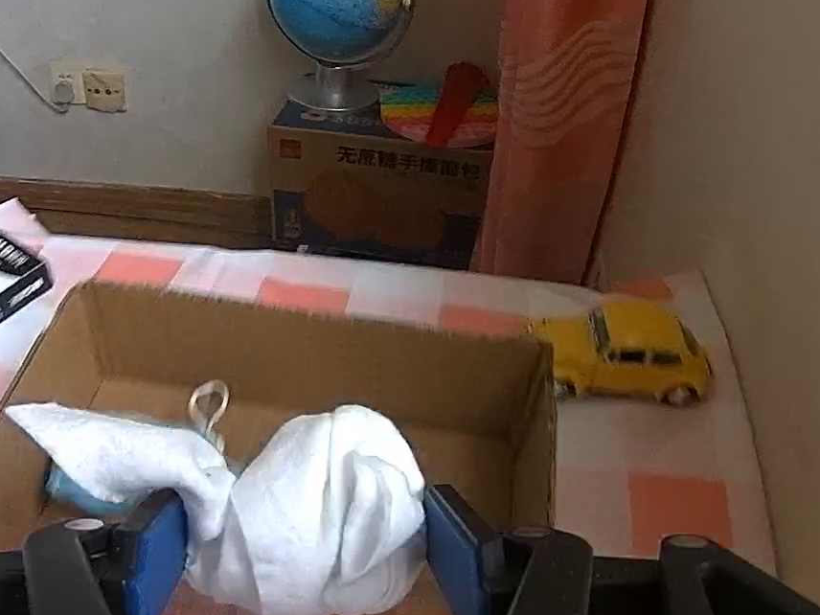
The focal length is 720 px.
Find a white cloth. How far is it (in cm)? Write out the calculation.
Position in the image: (322, 533)
Endpoints: (194, 538), (420, 499)
Span in pixels = √((420 - 194)² + (538 - 499)²) = 229 px
Real span ≈ 4.5 cm
Depth = focal length × real span / span in pixels = 720 × 4.5 / 229 = 14.1 cm
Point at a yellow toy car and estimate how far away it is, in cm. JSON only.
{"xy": [630, 346], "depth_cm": 34.9}
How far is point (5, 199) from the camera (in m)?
1.50
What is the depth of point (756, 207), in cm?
38.2
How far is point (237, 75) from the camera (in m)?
1.21
